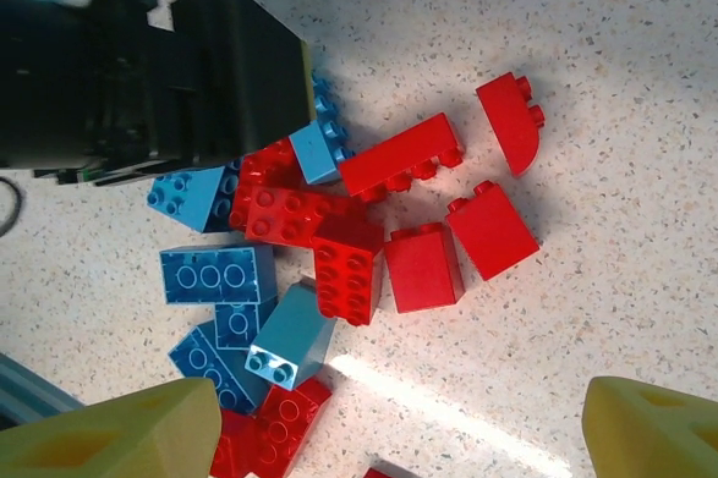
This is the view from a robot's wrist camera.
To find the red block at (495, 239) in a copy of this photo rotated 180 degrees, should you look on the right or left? left
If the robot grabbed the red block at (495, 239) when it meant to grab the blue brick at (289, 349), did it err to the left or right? right
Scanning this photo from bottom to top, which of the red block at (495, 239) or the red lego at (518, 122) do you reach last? the red lego
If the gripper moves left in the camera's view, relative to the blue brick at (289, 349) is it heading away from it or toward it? toward it
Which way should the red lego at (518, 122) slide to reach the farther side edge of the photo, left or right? left
